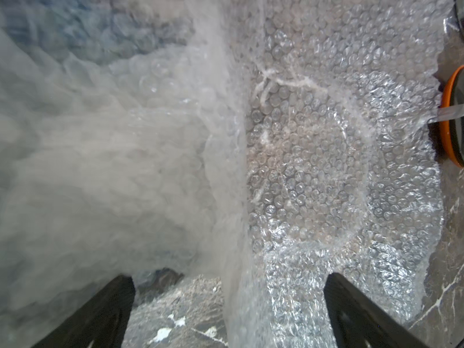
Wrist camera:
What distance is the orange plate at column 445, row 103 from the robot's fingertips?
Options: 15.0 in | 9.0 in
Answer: 15.0 in
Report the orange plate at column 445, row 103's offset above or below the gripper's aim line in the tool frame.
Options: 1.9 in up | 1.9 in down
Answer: 1.9 in up
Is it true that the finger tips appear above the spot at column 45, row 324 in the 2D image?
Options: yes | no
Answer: yes
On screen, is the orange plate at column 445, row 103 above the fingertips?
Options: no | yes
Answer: yes
